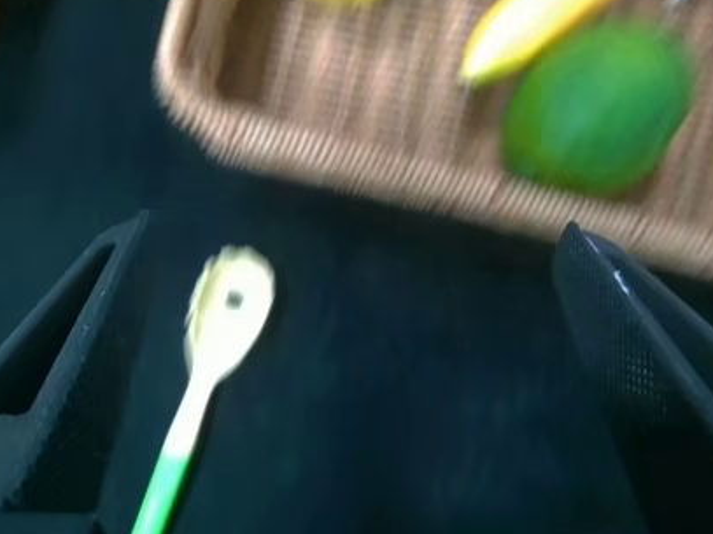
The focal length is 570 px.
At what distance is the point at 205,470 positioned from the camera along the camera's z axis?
27.7 centimetres

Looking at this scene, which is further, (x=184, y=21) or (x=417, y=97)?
(x=417, y=97)

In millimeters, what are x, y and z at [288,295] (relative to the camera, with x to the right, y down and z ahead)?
(-34, 14, 277)

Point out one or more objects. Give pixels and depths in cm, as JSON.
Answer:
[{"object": "pasta spoon", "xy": [204, 384], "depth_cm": 26.7}]

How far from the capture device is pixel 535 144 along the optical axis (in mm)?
229

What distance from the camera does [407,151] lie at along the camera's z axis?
272 mm

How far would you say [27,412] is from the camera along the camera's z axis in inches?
2.94

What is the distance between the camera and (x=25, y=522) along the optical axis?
6.1 centimetres

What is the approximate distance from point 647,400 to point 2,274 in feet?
0.917

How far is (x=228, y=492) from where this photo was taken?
278 mm

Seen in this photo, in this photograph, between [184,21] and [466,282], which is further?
[466,282]

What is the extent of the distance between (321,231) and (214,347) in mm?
76

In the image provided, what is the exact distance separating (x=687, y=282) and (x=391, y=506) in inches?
7.28

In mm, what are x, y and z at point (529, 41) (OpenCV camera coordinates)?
(72, -95, 243)

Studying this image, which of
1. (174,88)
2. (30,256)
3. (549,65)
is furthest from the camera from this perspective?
(30,256)

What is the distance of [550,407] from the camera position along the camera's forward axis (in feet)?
0.944

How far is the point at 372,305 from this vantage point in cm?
28.0

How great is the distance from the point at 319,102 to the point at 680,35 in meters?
0.176
